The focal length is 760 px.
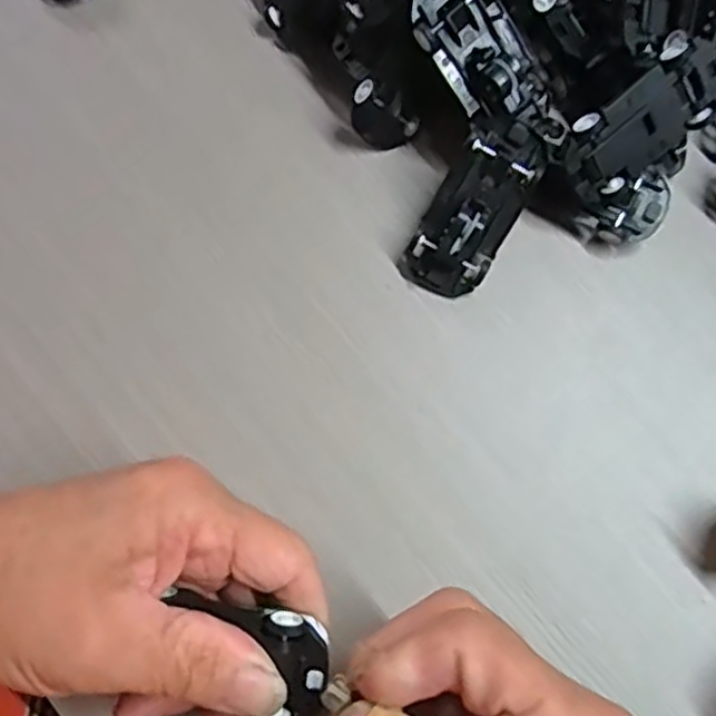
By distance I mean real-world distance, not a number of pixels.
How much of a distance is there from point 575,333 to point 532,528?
7.5cm

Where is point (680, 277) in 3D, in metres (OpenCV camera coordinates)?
(0.121, -0.030, 0.291)

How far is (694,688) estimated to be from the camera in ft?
0.84

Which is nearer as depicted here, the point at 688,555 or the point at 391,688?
the point at 391,688

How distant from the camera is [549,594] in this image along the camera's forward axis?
0.26 meters

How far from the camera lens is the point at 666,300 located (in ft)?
0.95

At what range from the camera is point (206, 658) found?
0.20 m

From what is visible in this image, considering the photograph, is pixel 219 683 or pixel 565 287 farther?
pixel 565 287

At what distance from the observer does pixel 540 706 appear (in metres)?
0.18

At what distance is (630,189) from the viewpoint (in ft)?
0.94

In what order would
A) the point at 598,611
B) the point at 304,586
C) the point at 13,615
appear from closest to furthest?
1. the point at 13,615
2. the point at 304,586
3. the point at 598,611

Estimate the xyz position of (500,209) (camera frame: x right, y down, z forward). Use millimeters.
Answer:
(52, -54, 280)

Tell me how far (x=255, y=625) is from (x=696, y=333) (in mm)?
192

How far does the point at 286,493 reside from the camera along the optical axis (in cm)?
27.6

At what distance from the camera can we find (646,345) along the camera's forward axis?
0.29 metres

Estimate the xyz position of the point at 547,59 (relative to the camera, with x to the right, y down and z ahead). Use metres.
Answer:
(0.076, -0.120, 0.313)

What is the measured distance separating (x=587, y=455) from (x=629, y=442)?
0.054 feet

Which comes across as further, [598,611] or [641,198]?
[641,198]

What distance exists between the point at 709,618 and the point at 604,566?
1.56 inches

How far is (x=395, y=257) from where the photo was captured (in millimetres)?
289

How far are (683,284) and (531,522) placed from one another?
4.24 inches

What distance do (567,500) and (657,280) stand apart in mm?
91

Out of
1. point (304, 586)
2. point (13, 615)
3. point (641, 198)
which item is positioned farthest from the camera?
point (641, 198)
